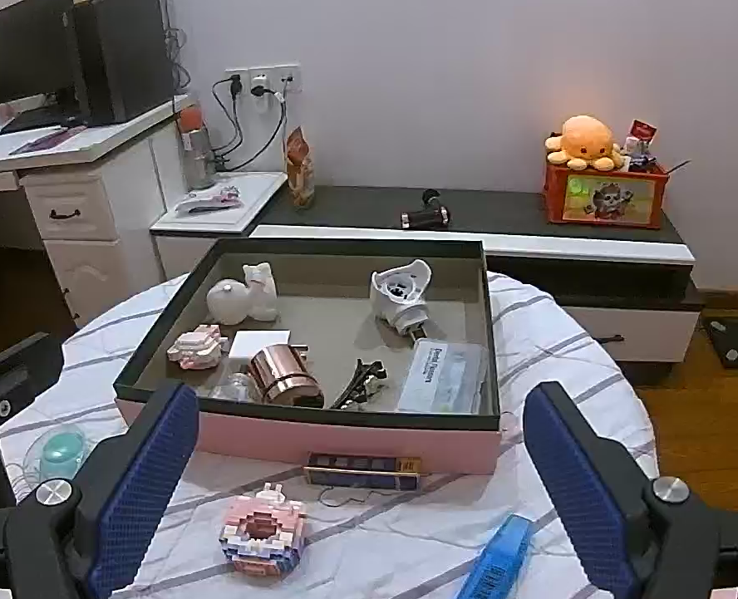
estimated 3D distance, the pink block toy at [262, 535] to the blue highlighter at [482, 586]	0.14 m
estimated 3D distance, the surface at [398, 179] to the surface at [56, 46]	1.22 m
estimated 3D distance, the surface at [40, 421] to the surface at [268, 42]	1.32 m
